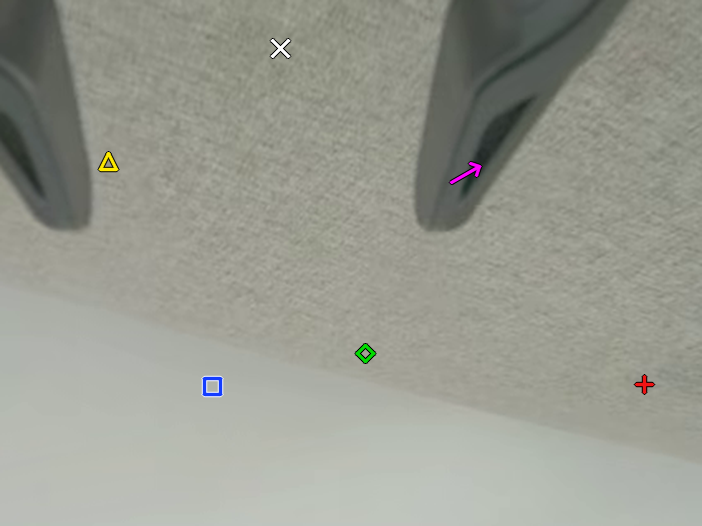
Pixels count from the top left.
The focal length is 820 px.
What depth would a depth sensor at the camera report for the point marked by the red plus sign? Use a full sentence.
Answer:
The z-distance from the camera to the point marked by the red plus sign is 33.6 cm.
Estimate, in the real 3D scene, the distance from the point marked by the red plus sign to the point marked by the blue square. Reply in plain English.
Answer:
Straight-line distance, the point marked by the red plus sign to the point marked by the blue square: 29.1 cm.
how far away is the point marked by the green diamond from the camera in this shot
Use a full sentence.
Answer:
From the lens, the point marked by the green diamond is about 32.9 cm away.
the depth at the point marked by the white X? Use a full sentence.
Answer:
The camera's distance to the point marked by the white X comes out to 17.1 cm.
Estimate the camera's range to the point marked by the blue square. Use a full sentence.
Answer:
Judging by eye, the point marked by the blue square is 53.4 cm from the camera.
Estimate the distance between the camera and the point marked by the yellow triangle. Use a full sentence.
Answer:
In this image, the depth of the point marked by the yellow triangle is roughly 21.0 cm.
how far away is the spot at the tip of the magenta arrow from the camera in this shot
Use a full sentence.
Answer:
Seen from the camera, the spot at the tip of the magenta arrow lies at a depth of 9.9 cm.
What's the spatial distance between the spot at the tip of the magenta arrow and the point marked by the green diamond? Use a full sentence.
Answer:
The distance separating the spot at the tip of the magenta arrow and the point marked by the green diamond is roughly 23.5 cm.
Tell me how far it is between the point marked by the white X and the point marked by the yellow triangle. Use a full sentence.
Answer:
The direct distance between the point marked by the white X and the point marked by the yellow triangle works out to 6.5 cm.
